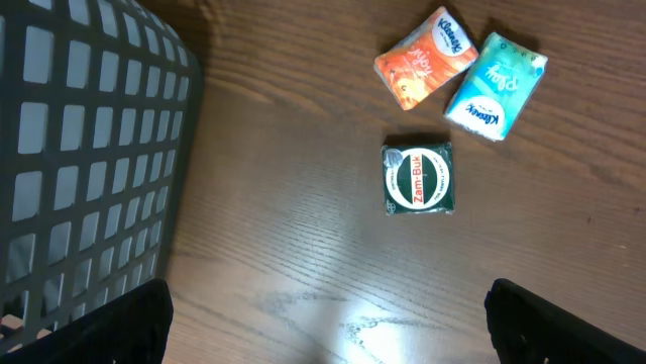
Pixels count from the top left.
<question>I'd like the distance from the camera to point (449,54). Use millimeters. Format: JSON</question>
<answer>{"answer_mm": 269}</answer>
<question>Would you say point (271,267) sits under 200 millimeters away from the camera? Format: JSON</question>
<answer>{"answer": false}</answer>
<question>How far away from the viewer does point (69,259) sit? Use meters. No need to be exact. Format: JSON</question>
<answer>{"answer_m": 0.21}</answer>
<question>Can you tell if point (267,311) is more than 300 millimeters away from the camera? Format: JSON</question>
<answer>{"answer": true}</answer>
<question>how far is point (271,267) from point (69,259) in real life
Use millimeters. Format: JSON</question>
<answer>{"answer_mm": 189}</answer>
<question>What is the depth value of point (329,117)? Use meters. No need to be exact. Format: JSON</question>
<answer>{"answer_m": 0.33}</answer>
